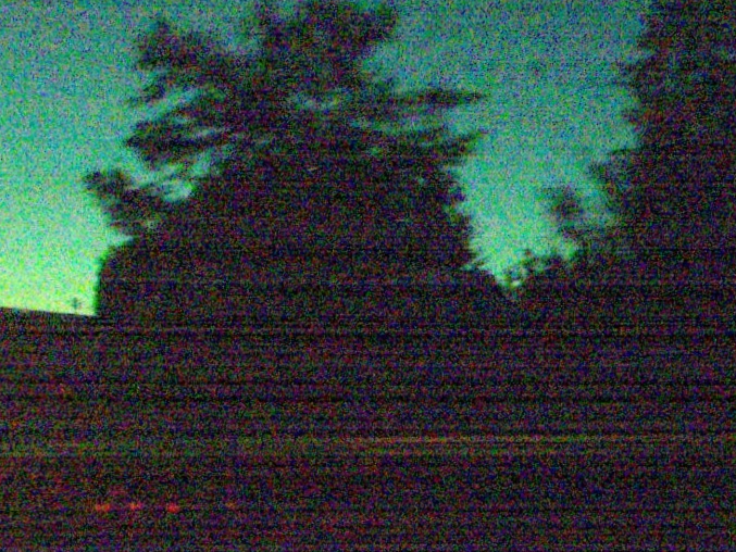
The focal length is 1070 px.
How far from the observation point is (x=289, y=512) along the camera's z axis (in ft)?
58.0

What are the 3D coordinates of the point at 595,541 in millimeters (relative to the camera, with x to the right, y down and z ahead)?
(3070, 3435, 13962)

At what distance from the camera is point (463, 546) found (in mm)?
15043

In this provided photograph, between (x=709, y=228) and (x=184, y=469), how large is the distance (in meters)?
11.0

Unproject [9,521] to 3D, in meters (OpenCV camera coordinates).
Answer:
(-7.05, 4.72, 21.95)

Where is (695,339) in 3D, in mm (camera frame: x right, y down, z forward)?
(5792, 1019, 18399)

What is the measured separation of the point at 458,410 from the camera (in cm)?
2128

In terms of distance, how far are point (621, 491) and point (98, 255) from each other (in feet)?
178

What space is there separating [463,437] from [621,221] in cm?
510

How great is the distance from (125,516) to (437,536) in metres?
6.58

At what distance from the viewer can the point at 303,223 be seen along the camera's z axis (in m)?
25.4

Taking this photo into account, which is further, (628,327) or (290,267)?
(290,267)

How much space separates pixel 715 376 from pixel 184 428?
533 inches

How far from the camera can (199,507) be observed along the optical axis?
19478 millimetres

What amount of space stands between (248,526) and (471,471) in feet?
16.1

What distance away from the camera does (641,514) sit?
14.4 m

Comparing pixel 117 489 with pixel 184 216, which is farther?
pixel 184 216

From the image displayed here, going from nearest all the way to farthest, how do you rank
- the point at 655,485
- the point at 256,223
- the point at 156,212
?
the point at 655,485, the point at 256,223, the point at 156,212

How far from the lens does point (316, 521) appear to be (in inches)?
690

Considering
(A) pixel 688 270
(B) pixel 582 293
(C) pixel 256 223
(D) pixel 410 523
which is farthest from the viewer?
(C) pixel 256 223

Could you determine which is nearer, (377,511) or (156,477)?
(377,511)

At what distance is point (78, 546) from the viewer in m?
17.6

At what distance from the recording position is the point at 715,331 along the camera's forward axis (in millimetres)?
18421
